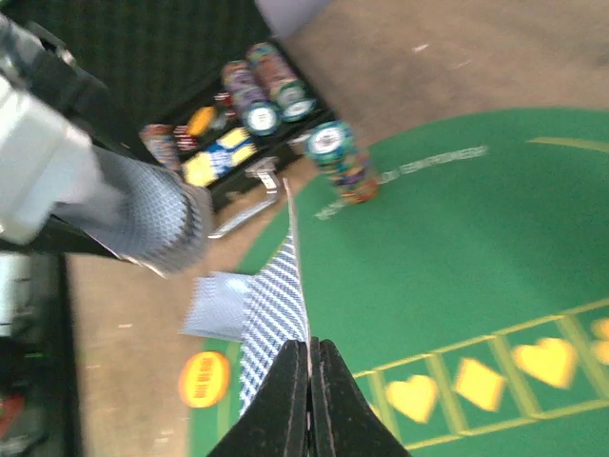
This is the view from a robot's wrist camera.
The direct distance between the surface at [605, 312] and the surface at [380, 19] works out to forty-three centimetres.
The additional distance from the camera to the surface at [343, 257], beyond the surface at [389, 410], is eight centimetres.
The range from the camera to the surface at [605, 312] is twenty-four centimetres.
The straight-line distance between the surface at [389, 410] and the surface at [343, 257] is thirteen centimetres.
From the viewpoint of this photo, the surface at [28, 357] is forty-three centimetres away.
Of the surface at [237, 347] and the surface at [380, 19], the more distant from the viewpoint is the surface at [380, 19].
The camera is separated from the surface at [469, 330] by twenty-seven centimetres.
